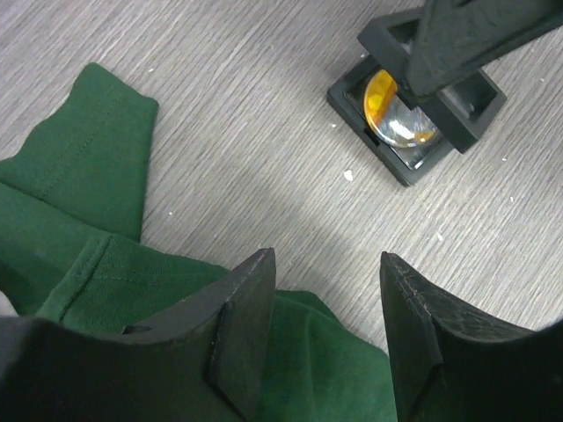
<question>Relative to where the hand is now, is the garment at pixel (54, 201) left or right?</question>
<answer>left</answer>
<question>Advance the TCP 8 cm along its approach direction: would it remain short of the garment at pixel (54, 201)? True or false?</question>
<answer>false</answer>
